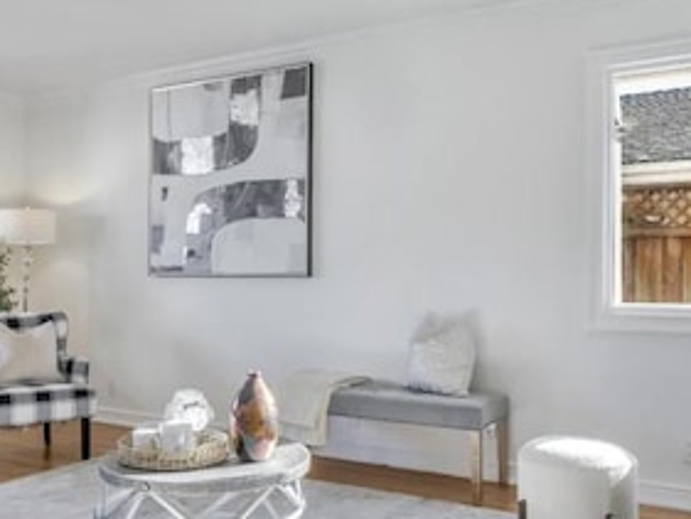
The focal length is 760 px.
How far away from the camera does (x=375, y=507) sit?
3507mm

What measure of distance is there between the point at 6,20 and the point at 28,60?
786 mm

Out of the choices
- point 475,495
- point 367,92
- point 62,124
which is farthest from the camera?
point 62,124

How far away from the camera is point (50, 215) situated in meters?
5.29

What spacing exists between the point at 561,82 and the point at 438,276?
3.87 ft

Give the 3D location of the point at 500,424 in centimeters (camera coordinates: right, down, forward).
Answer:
(79, 85, 392)

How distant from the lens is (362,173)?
14.5 ft

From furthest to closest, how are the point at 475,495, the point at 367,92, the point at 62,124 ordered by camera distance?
the point at 62,124 > the point at 367,92 > the point at 475,495

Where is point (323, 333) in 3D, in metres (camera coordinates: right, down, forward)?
(-0.13, 0.44, 4.53)

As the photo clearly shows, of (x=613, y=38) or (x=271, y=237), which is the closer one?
(x=613, y=38)

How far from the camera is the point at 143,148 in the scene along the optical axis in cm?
530

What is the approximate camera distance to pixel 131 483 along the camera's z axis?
7.92 feet

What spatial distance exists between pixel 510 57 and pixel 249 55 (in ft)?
5.49

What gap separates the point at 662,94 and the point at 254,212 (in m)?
2.39

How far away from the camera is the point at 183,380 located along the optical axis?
16.7ft

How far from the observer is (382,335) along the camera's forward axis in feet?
14.2

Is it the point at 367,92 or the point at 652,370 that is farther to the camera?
the point at 367,92

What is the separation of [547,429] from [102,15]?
10.6 feet

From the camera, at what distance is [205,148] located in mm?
4943

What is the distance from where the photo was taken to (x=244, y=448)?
2691mm

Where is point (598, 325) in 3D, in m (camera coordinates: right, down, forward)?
(1.24, 0.33, 3.76)

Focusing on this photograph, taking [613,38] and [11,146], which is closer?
[613,38]

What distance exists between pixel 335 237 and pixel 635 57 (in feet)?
6.07
